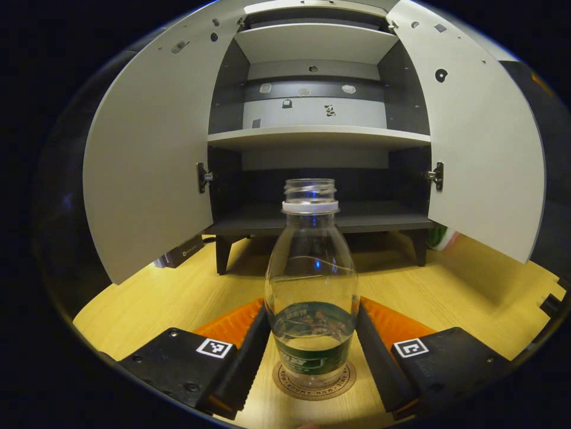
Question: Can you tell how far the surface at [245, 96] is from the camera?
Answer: ~21.1 inches

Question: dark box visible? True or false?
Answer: True

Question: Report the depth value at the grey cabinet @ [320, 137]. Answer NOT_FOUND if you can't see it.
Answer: ~13.6 inches

